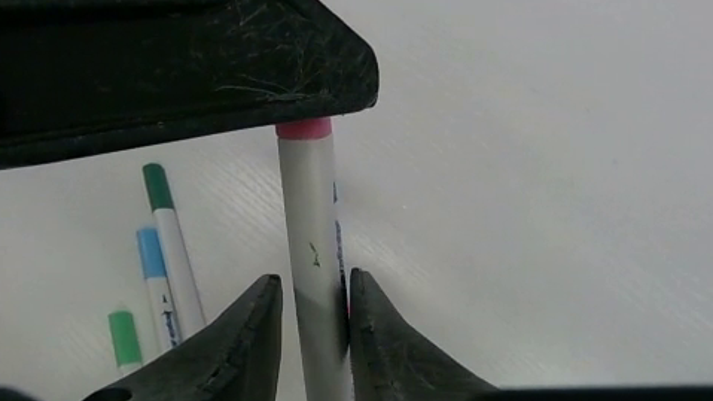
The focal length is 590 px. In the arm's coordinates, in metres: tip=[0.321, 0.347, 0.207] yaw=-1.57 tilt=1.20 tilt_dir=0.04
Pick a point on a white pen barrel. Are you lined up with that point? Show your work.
White pen barrel: at (311, 236)
Spot straight below the gripper: (314, 286)
Gap right in the image ≈ 0.002 m
Gap up in the image ≈ 0.008 m
Image right, in the arm's axes = (cos(yaw), sin(yaw)) = (cos(-1.57), sin(-1.57)) = (0.001, -1.000)
Image up, in the arm's axes = (-sin(yaw), cos(yaw)) = (1.000, 0.001)
Move = gap right · image right + gap up · image up = 0.002 · (0.001, -1.000) + 0.008 · (1.000, 0.001) = (0.008, -0.002) m
Target = tip + move = (0.321, 0.347) + (0.008, -0.002) = (0.329, 0.345) m
Distance to move = √(0.008² + (-0.002)²) = 0.008 m
Lined up (within 0.02 m)? 0.008 < 0.02, so yes
